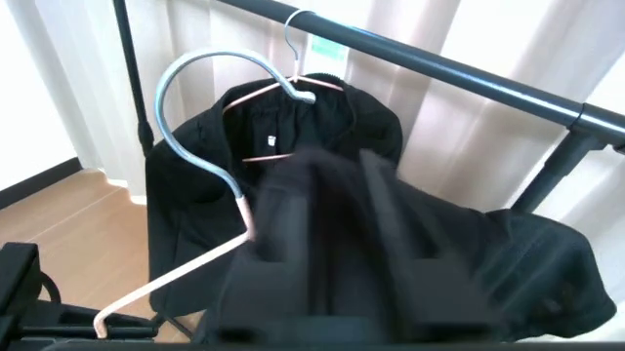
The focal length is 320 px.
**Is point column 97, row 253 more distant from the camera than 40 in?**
yep

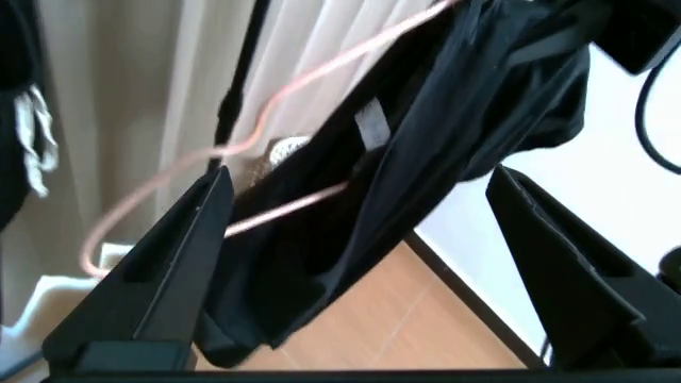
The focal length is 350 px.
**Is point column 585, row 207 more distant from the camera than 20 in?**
yep

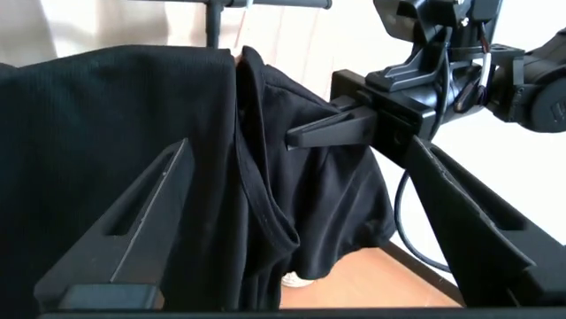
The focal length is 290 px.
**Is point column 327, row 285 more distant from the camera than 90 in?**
nope

